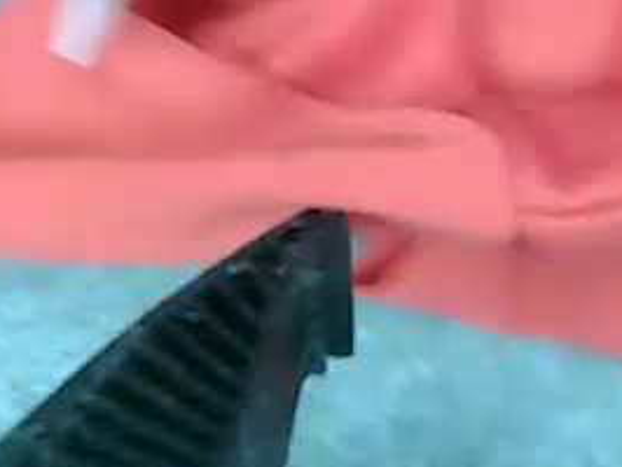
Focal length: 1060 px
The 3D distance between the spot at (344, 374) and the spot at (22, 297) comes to 7.1 cm.
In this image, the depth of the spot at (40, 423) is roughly 9.9 cm.
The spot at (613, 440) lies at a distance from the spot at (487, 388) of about 3.7 cm.
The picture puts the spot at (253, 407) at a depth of 10.6 cm.
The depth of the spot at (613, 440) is 26.1 cm.
